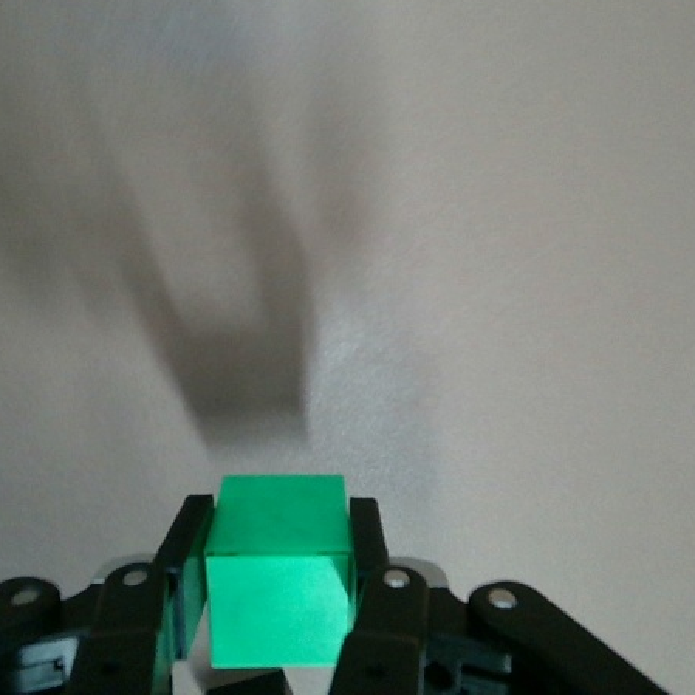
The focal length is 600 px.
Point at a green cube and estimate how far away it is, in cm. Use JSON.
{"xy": [277, 554], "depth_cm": 13.0}
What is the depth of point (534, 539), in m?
0.21
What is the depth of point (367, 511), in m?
0.15
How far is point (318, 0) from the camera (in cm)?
13.4
